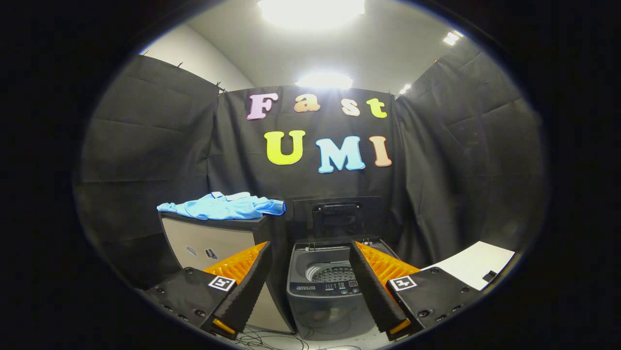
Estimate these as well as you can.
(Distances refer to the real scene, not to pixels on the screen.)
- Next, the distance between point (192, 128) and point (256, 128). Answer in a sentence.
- As the crow flies, point (192, 128) to point (256, 128) is 53.9 centimetres.
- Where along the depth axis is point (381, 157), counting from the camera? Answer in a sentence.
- The estimated depth of point (381, 157) from the camera is 120.7 centimetres.
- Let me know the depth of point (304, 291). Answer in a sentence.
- The estimated depth of point (304, 291) from the camera is 34.2 centimetres.
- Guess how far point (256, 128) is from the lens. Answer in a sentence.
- Point (256, 128) is at a depth of 116.8 centimetres.
